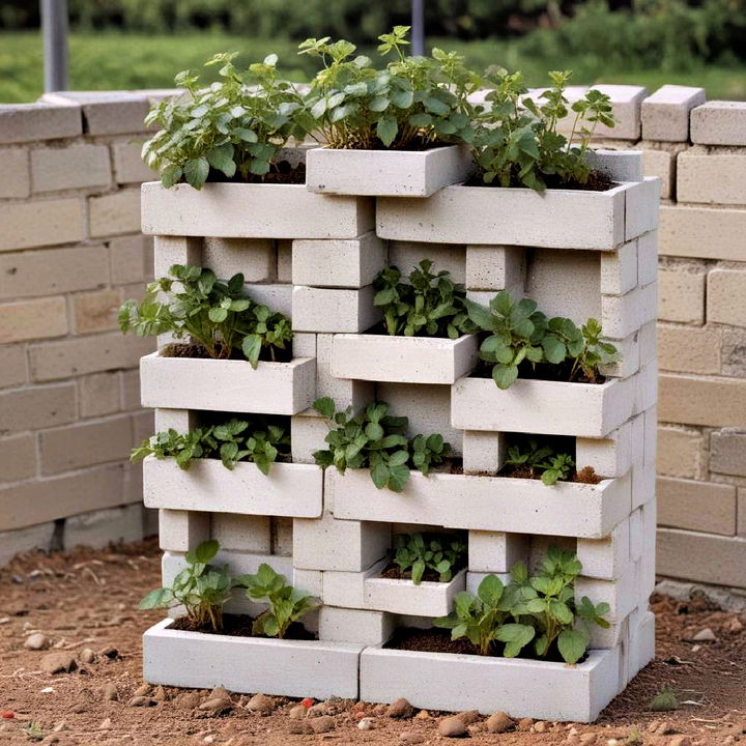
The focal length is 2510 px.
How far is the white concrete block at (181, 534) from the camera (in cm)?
729.9
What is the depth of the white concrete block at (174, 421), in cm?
721.8
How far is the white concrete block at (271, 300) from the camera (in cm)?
713.8
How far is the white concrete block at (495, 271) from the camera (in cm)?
679.1
